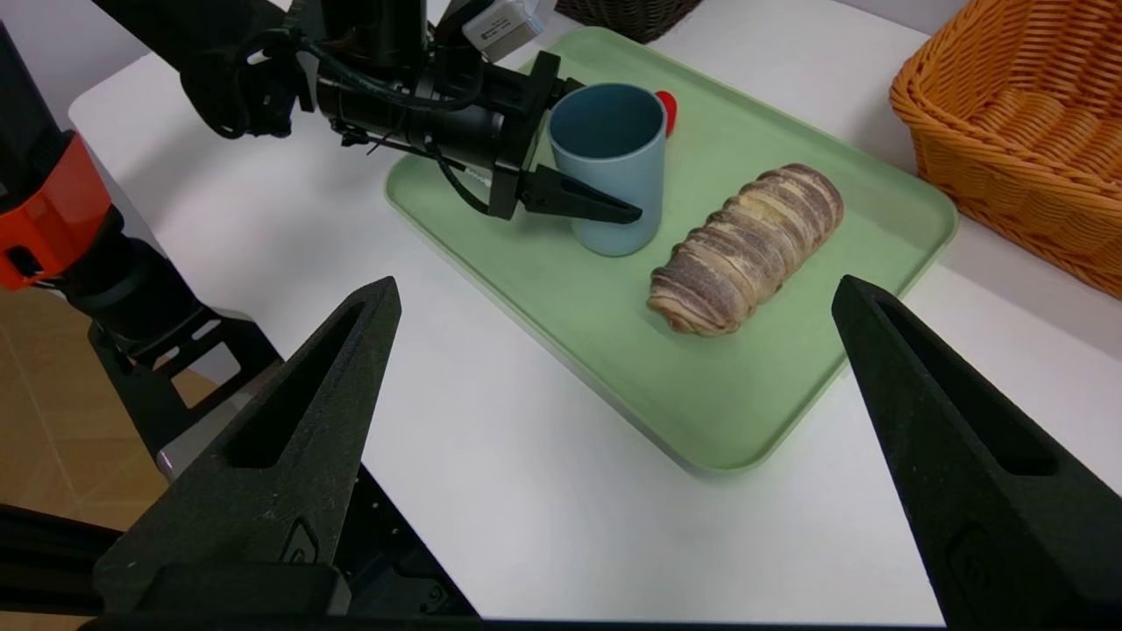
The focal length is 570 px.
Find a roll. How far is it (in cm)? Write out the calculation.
Position in the image: (746, 249)
Edge pixels: (668, 324), (825, 176)
Size in the image = sqrt((825 - 668)^2 + (324 - 176)^2) = 216 px
Physical size: about 14.9 cm
Depth = focal length * physical size / size in the image = 570 * 14.9 / 216 = 39.3 cm
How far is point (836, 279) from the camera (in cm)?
38.6
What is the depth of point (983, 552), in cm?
7.3
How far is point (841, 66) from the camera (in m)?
0.487
